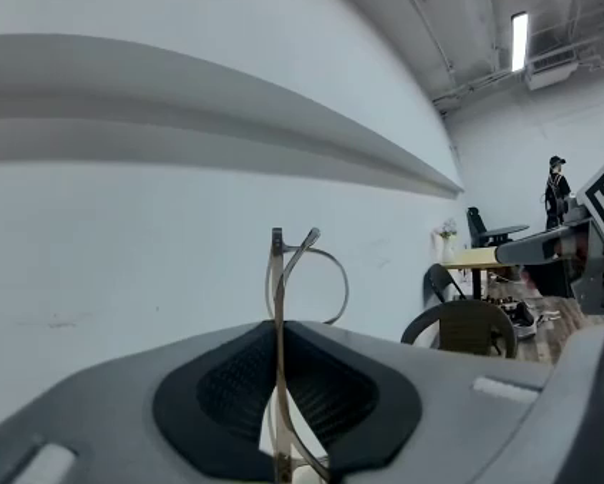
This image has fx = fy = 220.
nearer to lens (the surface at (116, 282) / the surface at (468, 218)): surface at (116, 282)
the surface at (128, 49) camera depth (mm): 205
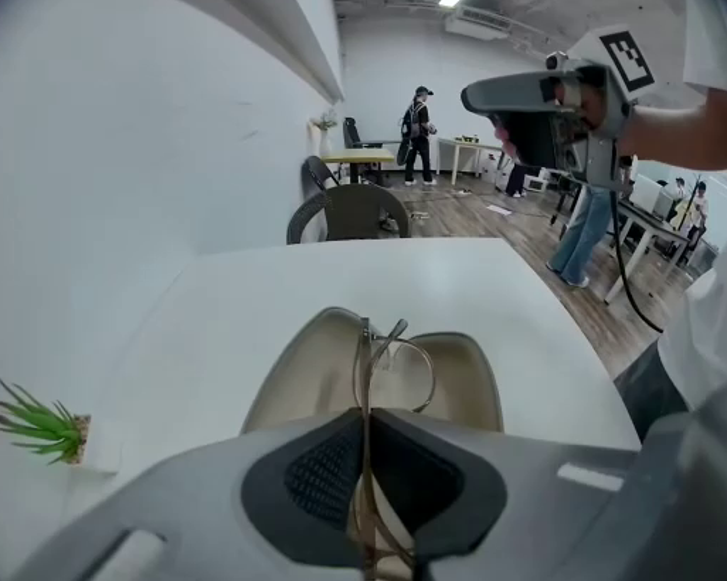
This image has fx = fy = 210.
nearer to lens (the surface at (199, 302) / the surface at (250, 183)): surface at (199, 302)
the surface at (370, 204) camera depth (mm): 1031
